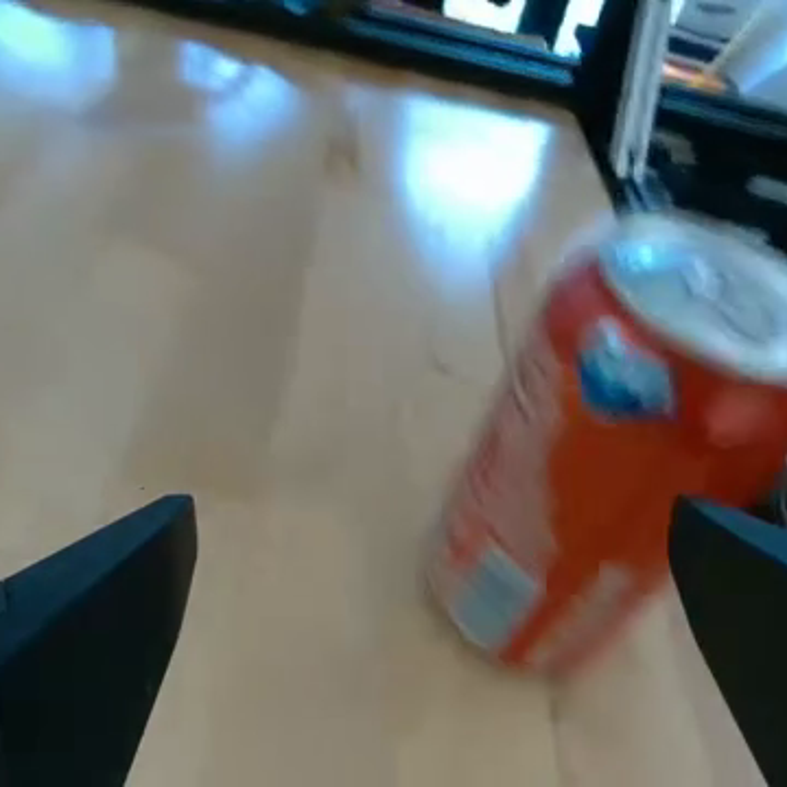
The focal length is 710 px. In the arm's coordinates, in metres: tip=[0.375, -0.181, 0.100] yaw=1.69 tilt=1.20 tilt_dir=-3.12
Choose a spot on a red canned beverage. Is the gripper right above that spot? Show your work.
Red canned beverage: at (656, 407)
Going straight down, the gripper lands at: (300, 777)
Error right in the image ≈ 0.047 m
Error up in the image ≈ 0.032 m
Image right, in the arm's axes = (cos(yaw), sin(yaw)) = (cos(1.69), sin(1.69)) = (-0.119, 0.993)
Image up, in the arm's axes = (-sin(yaw), cos(yaw)) = (-0.993, -0.119)
Move = error right × image right + error up × image up = 0.047 × (-0.119, 0.993) + 0.032 × (-0.993, -0.119) = (-0.037, 0.043) m
Goal = tip + move = (0.375, -0.181) + (-0.037, 0.043) = (0.338, -0.138) m
Distance to move = √((-0.037)² + 0.043²) = 0.057 m
Lined up (within 0.02 m)? 0.057 ≥ 0.02, so no
